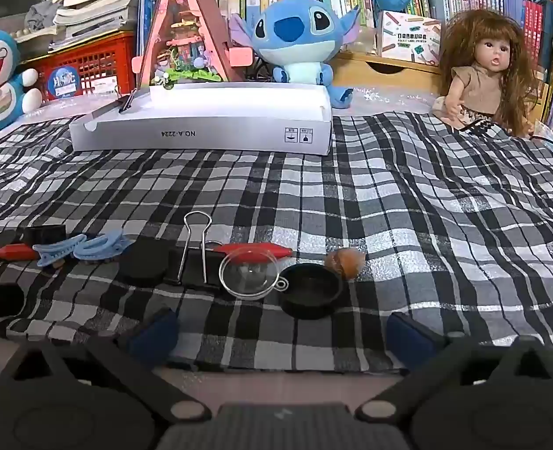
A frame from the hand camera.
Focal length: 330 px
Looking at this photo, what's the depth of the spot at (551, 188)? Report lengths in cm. 28.0cm
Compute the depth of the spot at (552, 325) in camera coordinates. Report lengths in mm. 134mm
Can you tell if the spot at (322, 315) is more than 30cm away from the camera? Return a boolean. False
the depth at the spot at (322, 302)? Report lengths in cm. 15.4cm
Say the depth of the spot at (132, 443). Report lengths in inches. 1.6in
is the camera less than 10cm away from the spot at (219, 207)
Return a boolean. False
